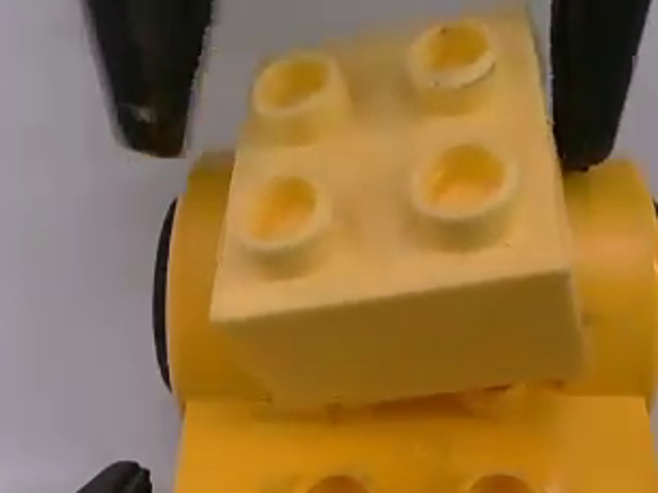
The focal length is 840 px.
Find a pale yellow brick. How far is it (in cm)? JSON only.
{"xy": [425, 329], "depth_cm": 7.7}
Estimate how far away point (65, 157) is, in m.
0.141
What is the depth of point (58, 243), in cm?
12.9
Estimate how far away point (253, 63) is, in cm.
15.8
